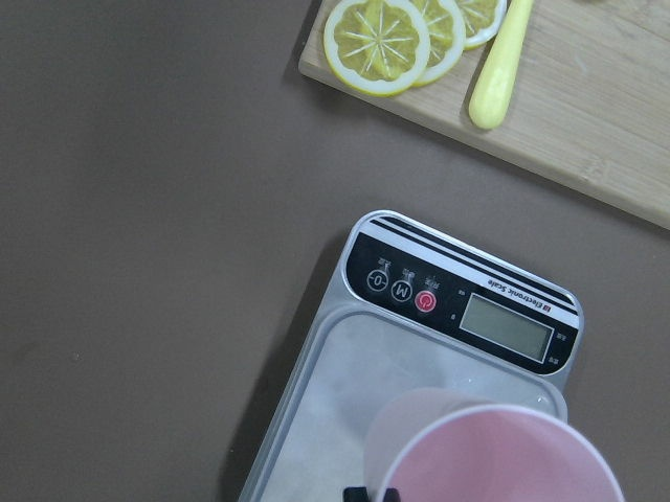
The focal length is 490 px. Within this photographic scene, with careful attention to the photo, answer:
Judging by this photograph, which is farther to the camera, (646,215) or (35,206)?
(646,215)

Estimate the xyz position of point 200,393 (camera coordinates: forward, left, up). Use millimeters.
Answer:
(266, 74, -77)

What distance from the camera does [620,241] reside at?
0.31m

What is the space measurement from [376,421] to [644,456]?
7.68 inches

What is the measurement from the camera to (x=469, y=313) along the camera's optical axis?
10.68 inches

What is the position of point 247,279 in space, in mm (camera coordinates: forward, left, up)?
(273, 49, -15)

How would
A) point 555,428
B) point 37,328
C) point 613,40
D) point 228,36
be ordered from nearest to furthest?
point 555,428 → point 37,328 → point 228,36 → point 613,40

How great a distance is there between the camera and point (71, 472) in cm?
25.4

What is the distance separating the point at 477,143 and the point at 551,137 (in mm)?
44

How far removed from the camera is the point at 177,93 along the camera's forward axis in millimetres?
272

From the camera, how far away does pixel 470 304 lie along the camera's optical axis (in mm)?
272

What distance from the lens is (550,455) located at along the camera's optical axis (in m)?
0.20

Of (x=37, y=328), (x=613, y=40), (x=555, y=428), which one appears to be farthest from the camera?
(x=613, y=40)

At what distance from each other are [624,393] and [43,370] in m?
0.34

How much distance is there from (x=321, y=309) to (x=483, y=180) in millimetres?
130

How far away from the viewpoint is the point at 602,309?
0.31 metres

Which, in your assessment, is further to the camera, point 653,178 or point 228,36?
point 653,178

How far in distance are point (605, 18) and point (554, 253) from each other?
0.489 feet

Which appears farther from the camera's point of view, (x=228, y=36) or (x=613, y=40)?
(x=613, y=40)

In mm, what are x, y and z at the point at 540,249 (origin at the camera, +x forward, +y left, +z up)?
(303, -127, 3)

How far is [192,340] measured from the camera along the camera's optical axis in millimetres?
267

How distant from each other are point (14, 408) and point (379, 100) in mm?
256

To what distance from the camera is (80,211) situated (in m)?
0.26
